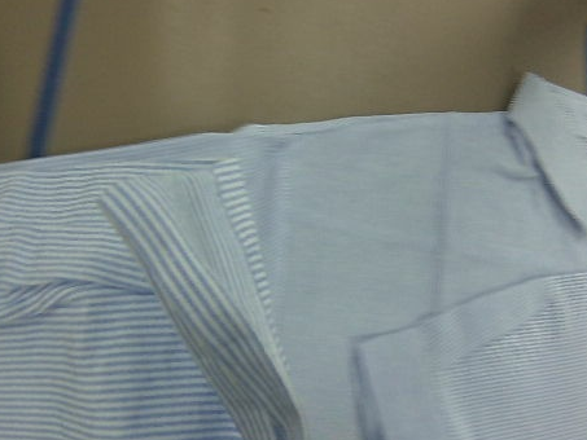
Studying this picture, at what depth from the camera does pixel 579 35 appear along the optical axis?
498mm

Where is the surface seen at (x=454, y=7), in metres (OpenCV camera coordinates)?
(0.119, -0.158, 0.452)

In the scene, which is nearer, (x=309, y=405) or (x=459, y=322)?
(x=309, y=405)

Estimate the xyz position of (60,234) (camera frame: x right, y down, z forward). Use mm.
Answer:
(-122, 8, 309)

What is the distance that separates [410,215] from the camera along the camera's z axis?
1.303 ft

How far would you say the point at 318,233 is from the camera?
368 mm

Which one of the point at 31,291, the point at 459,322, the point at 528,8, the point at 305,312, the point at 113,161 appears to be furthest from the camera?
the point at 528,8

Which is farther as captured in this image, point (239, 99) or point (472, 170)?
point (472, 170)

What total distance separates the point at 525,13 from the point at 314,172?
9.35 inches

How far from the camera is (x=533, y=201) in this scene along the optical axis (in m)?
0.441

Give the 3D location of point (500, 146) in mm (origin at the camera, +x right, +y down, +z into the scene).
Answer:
(148, -52, 439)

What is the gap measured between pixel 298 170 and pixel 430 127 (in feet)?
0.352

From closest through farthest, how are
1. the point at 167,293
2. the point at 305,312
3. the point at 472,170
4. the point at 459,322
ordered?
1. the point at 167,293
2. the point at 305,312
3. the point at 459,322
4. the point at 472,170

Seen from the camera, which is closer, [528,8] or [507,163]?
[507,163]

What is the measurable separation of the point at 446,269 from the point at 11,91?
0.283 metres

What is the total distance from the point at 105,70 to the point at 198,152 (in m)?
0.070

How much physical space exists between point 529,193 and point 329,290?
0.177 meters

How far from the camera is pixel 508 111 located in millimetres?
449

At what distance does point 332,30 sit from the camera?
1.328 feet

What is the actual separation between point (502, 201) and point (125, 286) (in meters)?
0.265

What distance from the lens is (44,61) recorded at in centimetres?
32.4

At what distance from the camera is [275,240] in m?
0.356

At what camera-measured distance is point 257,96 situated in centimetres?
37.2
